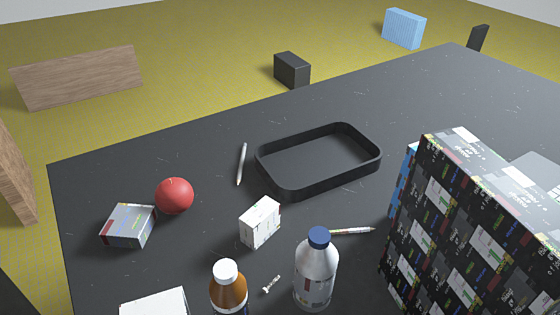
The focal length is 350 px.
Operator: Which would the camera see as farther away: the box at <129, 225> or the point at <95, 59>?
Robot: the point at <95, 59>
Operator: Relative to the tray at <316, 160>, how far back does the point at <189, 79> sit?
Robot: 201.3 centimeters
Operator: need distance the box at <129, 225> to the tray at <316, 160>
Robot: 42.0 centimeters
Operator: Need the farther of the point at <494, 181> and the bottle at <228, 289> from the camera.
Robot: the bottle at <228, 289>
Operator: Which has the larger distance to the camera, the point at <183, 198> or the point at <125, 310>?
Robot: the point at <183, 198>
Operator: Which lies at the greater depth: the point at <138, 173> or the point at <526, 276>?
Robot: the point at <138, 173>
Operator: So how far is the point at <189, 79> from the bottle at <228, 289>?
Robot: 260.1 centimeters
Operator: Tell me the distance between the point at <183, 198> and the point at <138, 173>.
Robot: 18.8 centimeters
